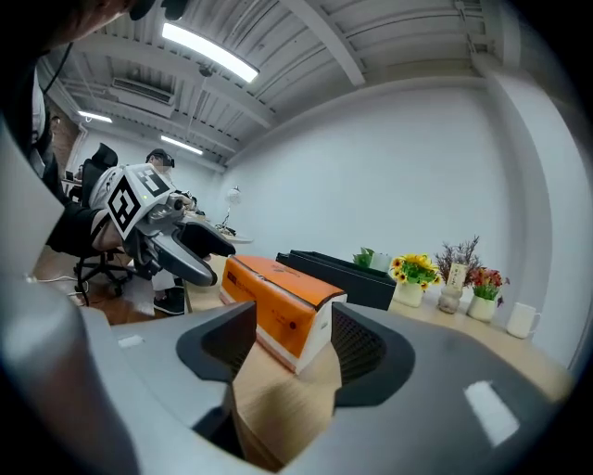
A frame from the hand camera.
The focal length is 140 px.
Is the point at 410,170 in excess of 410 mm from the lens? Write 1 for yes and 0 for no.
1
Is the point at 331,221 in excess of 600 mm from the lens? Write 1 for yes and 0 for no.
1
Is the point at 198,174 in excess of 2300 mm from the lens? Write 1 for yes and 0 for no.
1
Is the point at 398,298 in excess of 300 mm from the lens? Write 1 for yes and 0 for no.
1
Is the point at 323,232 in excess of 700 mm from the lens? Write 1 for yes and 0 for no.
1
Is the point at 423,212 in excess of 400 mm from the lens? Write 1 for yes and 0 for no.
1
